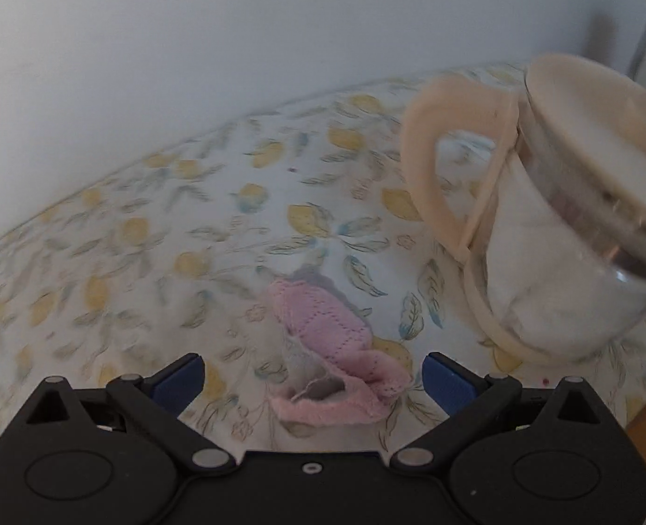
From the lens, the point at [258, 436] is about 19.7 cm away.
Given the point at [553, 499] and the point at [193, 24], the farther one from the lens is the point at [193, 24].
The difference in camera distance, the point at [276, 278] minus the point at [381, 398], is 5.9 cm.
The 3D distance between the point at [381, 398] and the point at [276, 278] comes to 11.5 cm.
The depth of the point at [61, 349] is 23.2 cm.
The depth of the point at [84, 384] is 21.5 cm.
